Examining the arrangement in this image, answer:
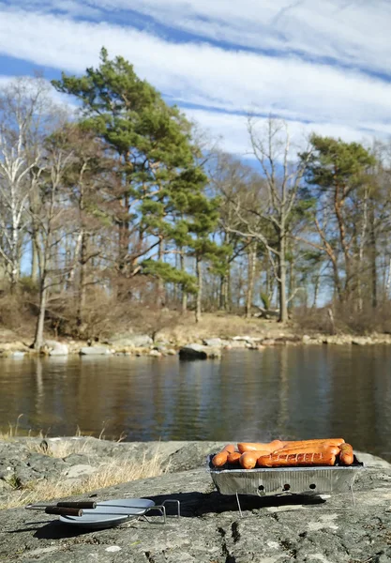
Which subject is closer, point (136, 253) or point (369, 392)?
point (369, 392)

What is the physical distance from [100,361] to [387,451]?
16279 millimetres

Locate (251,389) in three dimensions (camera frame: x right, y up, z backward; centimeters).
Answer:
(161, -310, -1747)

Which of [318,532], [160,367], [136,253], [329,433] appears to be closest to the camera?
[318,532]

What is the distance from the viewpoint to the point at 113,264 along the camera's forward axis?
1320 inches

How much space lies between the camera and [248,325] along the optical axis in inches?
1526

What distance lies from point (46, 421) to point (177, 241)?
21848 mm

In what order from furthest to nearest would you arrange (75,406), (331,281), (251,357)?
(331,281) → (251,357) → (75,406)

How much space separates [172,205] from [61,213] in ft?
27.4

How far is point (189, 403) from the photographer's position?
49.5 feet

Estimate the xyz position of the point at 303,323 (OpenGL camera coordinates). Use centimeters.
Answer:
(701, -271, -3966)

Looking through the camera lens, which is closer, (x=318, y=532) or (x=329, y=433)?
(x=318, y=532)

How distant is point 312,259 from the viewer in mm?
46625

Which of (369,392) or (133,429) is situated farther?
(369,392)

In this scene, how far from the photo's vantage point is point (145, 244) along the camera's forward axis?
3488 cm

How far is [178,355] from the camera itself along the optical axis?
29062 mm

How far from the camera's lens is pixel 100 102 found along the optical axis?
36.2 metres

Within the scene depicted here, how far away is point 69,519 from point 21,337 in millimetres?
25644

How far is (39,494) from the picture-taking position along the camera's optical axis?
601cm

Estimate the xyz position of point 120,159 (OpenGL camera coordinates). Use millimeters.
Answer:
(-4305, 6969, -35031)

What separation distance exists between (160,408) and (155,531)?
10643 mm

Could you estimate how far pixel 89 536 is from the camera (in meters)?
3.87

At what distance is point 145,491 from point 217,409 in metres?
9.23
